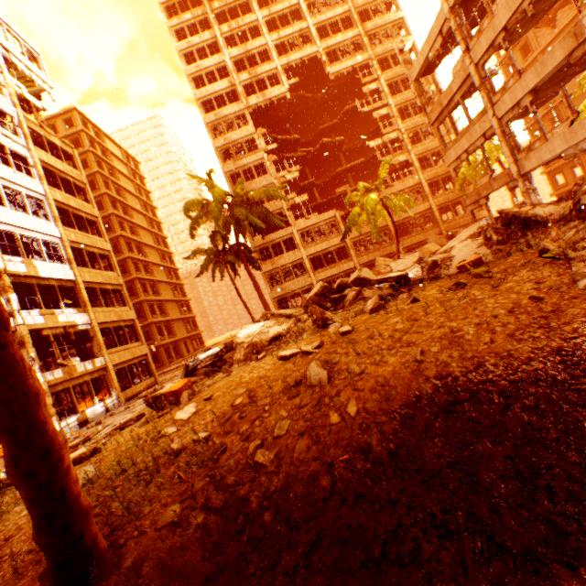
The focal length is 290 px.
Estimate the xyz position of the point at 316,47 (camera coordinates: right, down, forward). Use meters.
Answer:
(2.62, -27.56, 32.84)

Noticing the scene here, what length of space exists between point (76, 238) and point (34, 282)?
569cm

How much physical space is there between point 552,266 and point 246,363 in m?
7.73

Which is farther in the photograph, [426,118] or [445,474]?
[426,118]

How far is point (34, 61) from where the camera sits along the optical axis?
2498cm

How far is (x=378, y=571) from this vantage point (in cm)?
268

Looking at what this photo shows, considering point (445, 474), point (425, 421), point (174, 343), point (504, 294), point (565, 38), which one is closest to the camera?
point (445, 474)

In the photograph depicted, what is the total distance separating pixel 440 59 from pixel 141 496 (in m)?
25.8

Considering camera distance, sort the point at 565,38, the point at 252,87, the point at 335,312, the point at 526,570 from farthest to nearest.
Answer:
1. the point at 252,87
2. the point at 565,38
3. the point at 335,312
4. the point at 526,570

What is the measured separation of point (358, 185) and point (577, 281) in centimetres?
1728

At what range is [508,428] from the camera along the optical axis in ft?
10.4

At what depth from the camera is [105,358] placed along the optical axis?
747 inches

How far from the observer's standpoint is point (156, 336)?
124 feet

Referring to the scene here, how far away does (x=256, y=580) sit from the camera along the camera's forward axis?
295cm

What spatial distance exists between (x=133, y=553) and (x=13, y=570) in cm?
149

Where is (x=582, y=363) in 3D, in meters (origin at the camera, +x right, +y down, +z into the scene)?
(3.27, 0.79, 3.31)

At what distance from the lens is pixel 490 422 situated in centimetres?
328

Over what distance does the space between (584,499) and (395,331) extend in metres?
3.07

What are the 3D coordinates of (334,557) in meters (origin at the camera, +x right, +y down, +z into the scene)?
(0.41, 2.59, 2.87)

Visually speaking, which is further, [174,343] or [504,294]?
[174,343]

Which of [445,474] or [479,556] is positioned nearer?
[479,556]

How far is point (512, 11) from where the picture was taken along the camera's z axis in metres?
12.1

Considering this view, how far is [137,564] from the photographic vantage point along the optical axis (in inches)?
125
